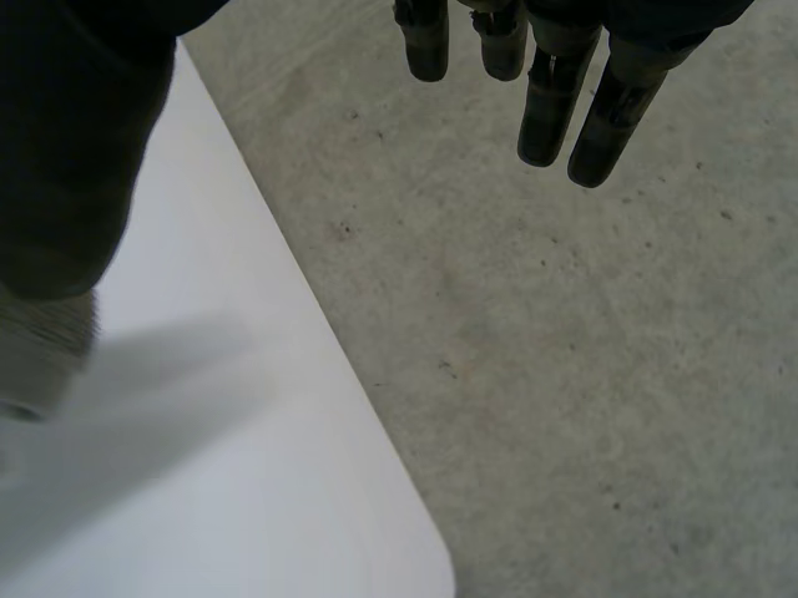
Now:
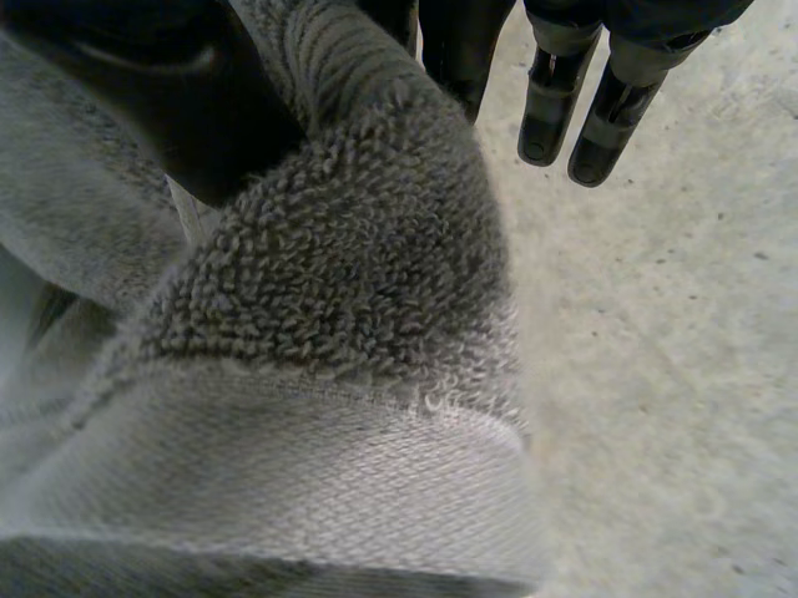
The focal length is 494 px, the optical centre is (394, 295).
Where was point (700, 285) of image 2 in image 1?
[659, 233]
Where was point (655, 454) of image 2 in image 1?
[571, 391]
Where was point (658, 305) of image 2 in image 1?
[613, 246]
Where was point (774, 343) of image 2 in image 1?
[713, 304]
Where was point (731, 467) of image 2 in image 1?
[638, 415]
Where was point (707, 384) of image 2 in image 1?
[639, 333]
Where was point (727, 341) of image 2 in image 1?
[669, 295]
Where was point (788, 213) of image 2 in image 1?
[766, 176]
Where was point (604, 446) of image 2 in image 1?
[525, 375]
